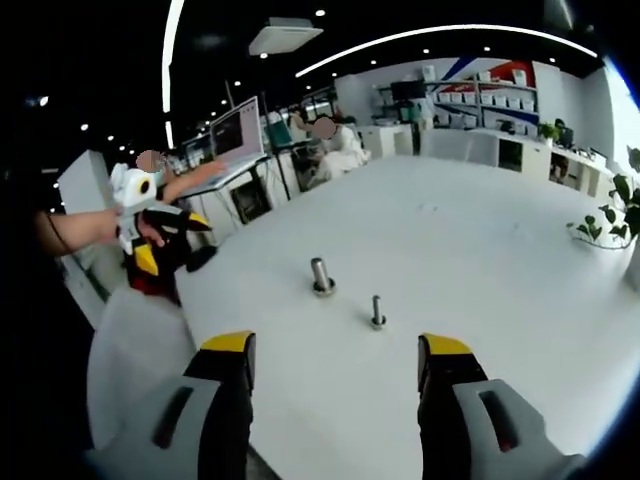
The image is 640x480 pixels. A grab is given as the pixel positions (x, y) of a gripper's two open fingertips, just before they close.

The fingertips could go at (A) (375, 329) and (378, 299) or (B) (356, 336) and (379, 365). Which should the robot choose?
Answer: A

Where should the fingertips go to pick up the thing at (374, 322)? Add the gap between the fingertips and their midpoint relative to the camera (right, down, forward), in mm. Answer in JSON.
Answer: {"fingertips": [[367, 303], [390, 325]], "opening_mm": 46, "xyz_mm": [62, 84, 247]}

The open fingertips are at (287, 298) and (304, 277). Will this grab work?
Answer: No

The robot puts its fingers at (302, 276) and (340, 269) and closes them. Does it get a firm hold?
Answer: Yes

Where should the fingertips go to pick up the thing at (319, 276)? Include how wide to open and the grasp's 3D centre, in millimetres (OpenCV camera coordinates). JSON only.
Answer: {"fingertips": [[305, 282], [336, 268]], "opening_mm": 52, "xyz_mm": [-9, 46, 319]}

